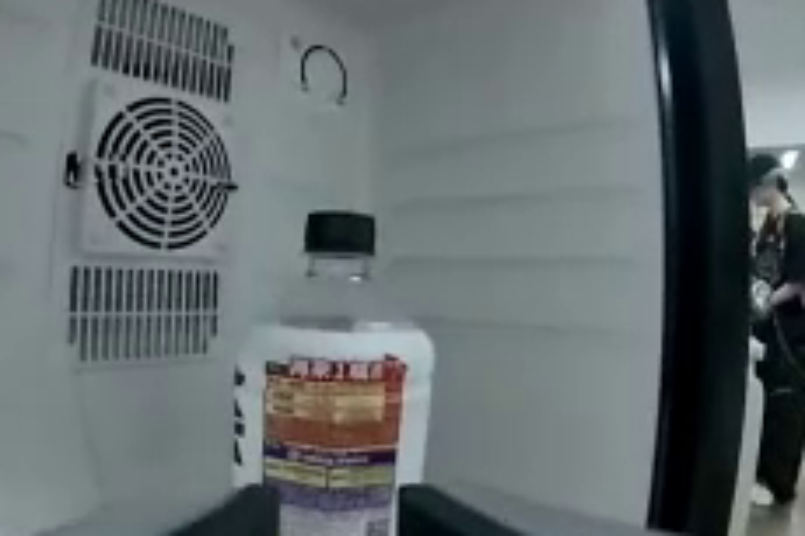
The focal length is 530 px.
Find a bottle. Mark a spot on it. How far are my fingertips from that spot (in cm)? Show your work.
Where the fingertips would meet: pixel (374, 476), depth ≈ 11.0 cm
Bottle: pixel (330, 383), depth ≈ 18.2 cm
Forward = object depth − fingertip depth = 18.2 − 11.0 = 7.2 cm
Right of the fingertips ≈ -1.1 cm
Down from the fingertips ≈ 0.0 cm
Total distance = √(forward² + right² + down²) = √(7.2² + (-1.1)² + 0.0²) = 7.3 cm
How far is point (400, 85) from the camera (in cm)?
38.4
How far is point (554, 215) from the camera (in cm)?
30.2
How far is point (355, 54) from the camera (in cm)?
39.0
